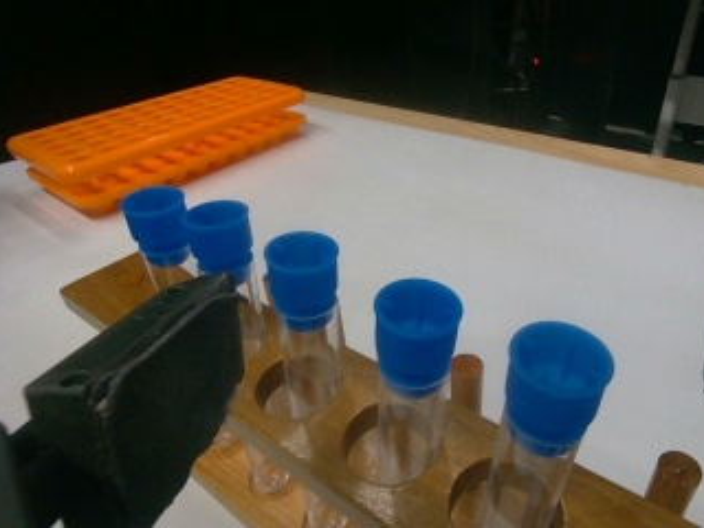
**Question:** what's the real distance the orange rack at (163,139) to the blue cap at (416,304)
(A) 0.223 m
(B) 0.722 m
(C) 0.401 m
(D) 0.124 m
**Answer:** C

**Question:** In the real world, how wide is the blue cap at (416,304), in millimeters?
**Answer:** 14 mm

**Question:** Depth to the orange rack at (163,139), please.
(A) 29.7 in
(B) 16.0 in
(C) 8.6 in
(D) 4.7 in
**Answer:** B

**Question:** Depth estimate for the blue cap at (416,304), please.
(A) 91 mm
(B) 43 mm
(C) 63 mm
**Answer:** A

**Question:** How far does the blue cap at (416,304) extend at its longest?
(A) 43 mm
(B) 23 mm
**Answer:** B

